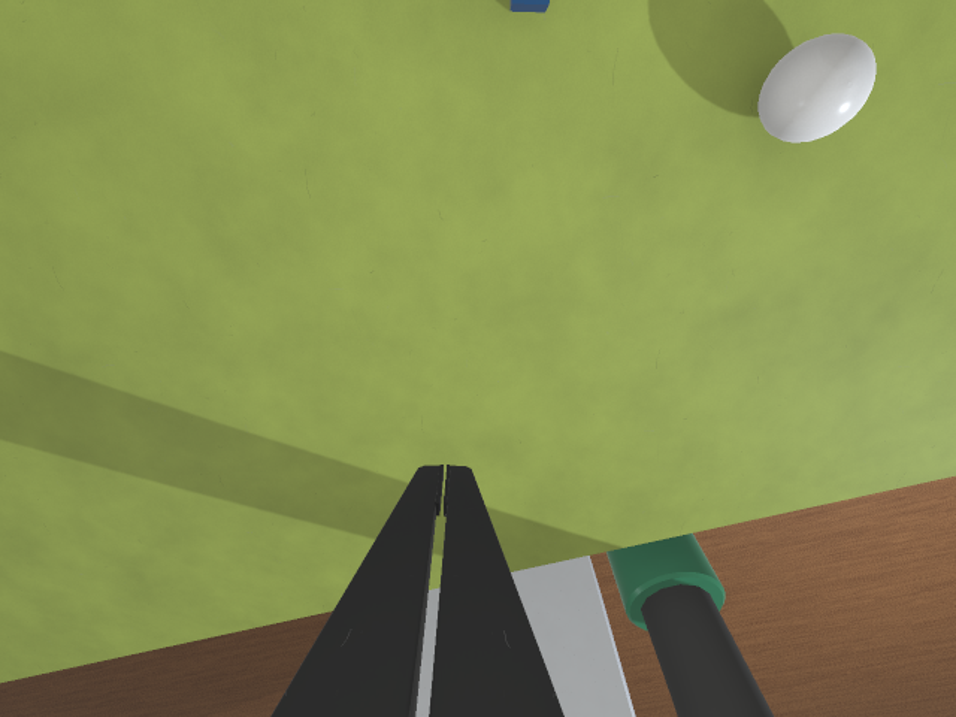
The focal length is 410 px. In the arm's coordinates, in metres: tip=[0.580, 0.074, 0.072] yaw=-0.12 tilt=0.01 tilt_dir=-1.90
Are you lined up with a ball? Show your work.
Ball: at (817, 87)
Where the gripper would land: (462, 296)
Offset right in the image ≈ 0.154 m
Offset up in the image ≈ 0.111 m
Image right, in the arm's axes = (cos(yaw), sin(yaw)) = (cos(-0.12), sin(-0.12)) = (0.993, -0.120)
Image up, in the arm's axes = (-sin(yaw), cos(yaw)) = (0.120, 0.993)
Move = offset right × image right + offset up × image up = 0.154 × (0.993, -0.120) + 0.111 × (0.120, 0.993) = (0.166, 0.092) m
Goal = tip + move = (0.580, 0.074) + (0.166, 0.092) = (0.746, 0.166) m
Distance to move = √(0.166² + 0.092²) = 0.190 m
Lined up (within 0.02 m)? 0.190 ≥ 0.02, so no
